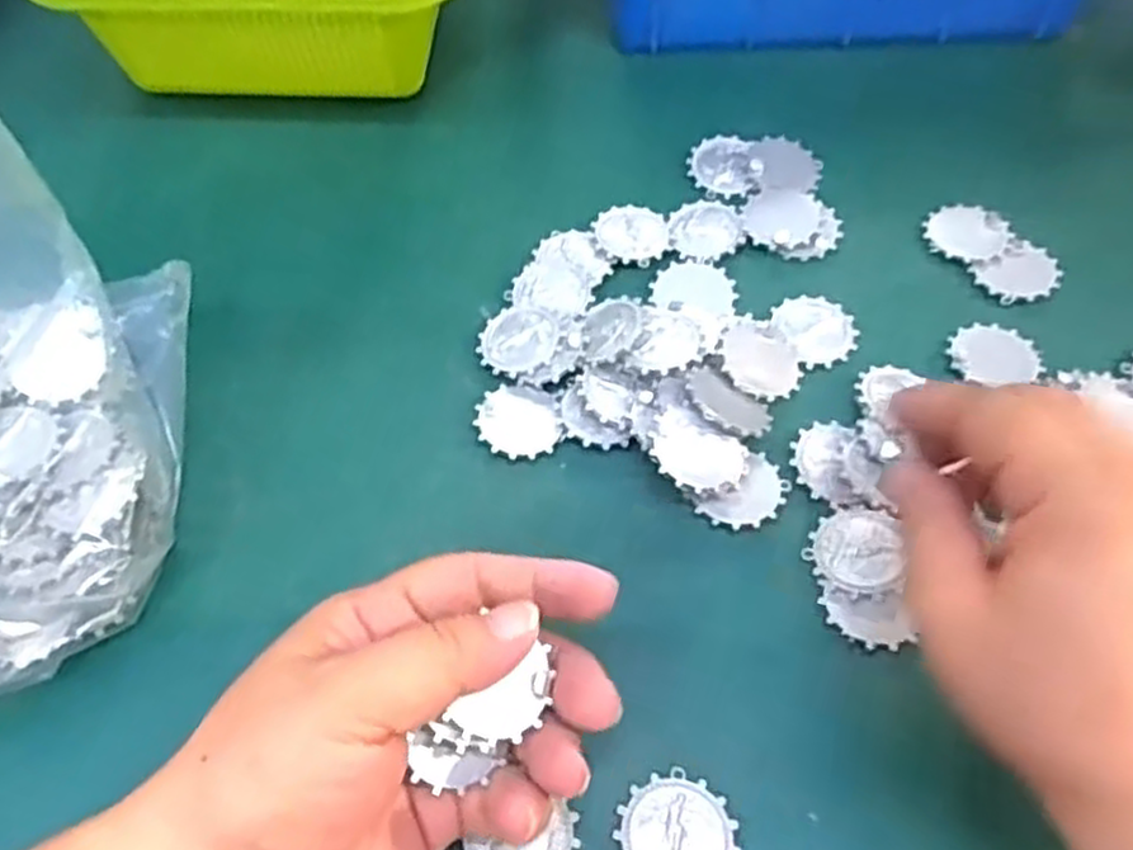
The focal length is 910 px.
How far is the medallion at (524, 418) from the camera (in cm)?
33.8
